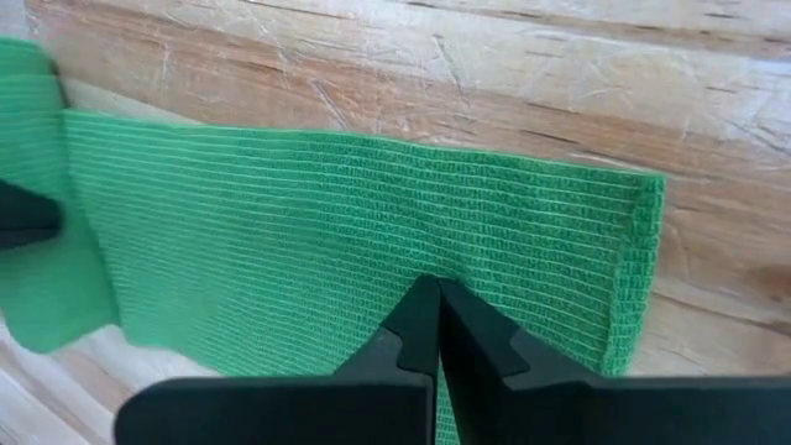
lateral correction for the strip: left
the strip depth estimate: 10.7 cm
